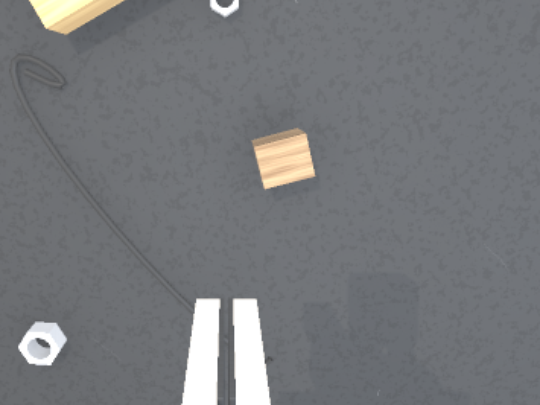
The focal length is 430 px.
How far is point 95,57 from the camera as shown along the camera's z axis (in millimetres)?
256

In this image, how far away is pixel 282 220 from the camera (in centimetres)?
29.3

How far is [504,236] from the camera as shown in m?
0.310

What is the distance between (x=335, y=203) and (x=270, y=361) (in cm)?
12.5

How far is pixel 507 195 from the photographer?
0.302 m

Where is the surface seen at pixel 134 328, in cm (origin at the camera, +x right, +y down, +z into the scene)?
(-9.9, 9.1, 30.5)

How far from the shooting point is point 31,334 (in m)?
0.284

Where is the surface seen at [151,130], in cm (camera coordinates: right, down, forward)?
(-7.6, -4.6, 27.0)

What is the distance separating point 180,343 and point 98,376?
0.069 m

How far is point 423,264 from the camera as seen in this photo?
31.0 cm

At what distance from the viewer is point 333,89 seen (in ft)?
0.898

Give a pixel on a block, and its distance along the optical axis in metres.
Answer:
[283,157], 0.250 metres

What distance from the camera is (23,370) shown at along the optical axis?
306 millimetres
